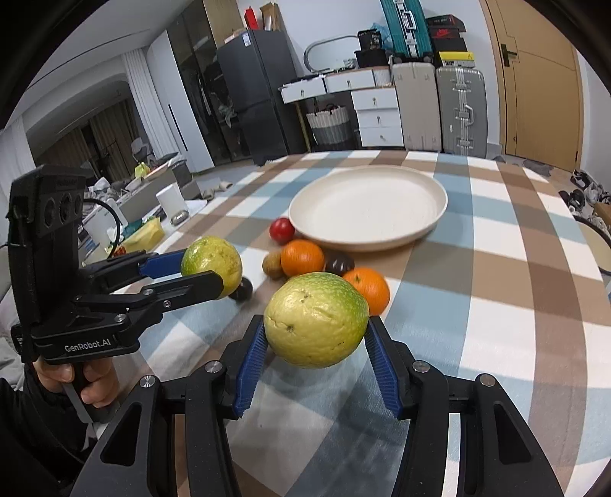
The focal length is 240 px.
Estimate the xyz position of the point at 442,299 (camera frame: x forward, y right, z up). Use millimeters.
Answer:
(189, 114, -32)

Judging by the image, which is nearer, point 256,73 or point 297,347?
point 297,347

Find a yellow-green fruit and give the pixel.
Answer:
(316,317)

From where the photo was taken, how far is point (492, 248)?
0.214 metres

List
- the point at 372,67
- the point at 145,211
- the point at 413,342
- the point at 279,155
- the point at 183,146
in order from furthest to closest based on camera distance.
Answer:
1. the point at 183,146
2. the point at 279,155
3. the point at 372,67
4. the point at 145,211
5. the point at 413,342

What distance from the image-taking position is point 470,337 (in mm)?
154

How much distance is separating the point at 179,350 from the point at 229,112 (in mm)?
3029

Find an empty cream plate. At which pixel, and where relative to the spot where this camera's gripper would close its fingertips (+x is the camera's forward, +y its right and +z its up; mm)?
(368,208), offset (193, 73, 116)

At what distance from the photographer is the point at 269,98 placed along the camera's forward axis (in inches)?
74.02

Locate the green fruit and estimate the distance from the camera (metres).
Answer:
(211, 263), 0.136 metres

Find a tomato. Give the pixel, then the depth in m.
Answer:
(282, 229), 0.289 m

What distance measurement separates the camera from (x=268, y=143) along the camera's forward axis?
2323mm

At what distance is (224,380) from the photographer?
0.065m

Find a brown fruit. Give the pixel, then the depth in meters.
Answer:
(272, 264), 0.244 meters

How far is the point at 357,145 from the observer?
2076 mm

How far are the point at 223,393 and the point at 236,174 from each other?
3030mm

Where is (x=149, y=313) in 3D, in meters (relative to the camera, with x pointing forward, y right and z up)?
(0.087, -0.077, -0.023)

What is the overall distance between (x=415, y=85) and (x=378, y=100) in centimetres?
35.5

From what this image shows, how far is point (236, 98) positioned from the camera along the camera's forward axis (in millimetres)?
2020

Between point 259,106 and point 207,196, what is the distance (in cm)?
110.2

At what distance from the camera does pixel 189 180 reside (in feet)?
5.934

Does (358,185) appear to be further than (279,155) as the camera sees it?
No
